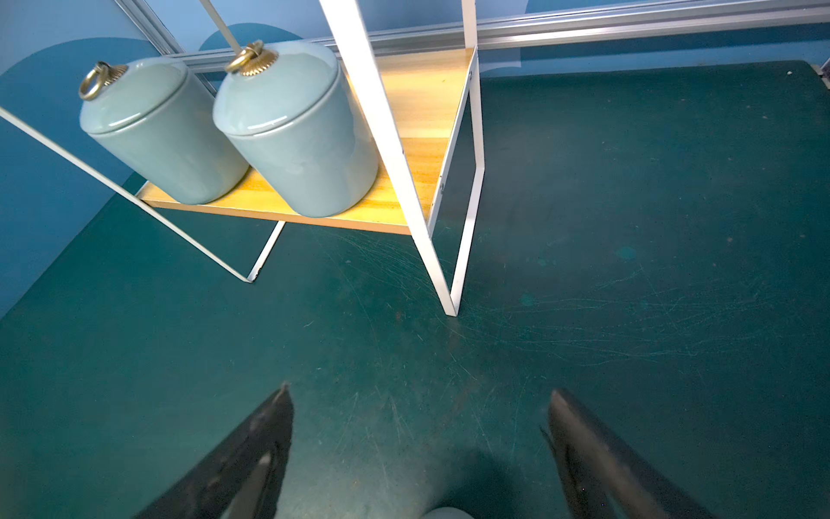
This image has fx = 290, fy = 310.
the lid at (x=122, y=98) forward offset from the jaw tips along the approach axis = 14.8 cm
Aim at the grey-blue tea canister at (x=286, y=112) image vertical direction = up
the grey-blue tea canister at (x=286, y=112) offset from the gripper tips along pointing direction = 10.3 cm
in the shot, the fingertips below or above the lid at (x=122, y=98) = below
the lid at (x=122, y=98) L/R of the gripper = left
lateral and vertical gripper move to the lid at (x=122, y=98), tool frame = 19.5 cm to the left / 8.5 cm up
